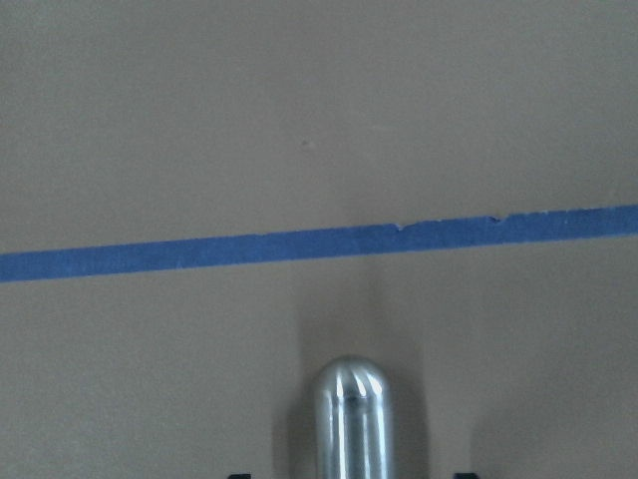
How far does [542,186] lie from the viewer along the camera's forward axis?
15.3 cm

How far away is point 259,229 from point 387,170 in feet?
0.15

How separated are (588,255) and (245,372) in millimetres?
122

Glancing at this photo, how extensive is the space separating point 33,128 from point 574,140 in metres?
0.18

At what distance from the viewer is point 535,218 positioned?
6.05 inches

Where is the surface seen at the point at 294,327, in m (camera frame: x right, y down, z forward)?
(-0.009, 0.029, 0.159)

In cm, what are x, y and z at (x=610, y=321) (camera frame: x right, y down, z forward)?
(9.7, 2.6, 15.4)

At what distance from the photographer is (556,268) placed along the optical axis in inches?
6.06

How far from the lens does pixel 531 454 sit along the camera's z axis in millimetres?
157

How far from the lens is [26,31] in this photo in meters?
0.16

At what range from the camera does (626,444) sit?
15.5 centimetres

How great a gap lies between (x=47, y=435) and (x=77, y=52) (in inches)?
5.30

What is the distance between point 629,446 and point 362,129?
14.0 centimetres

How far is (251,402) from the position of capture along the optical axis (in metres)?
0.16

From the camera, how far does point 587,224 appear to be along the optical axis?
153mm

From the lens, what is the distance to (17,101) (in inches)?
6.30

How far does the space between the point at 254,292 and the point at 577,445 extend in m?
0.12

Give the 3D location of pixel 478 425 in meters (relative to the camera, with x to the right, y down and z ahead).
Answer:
(0.054, 0.062, 0.157)
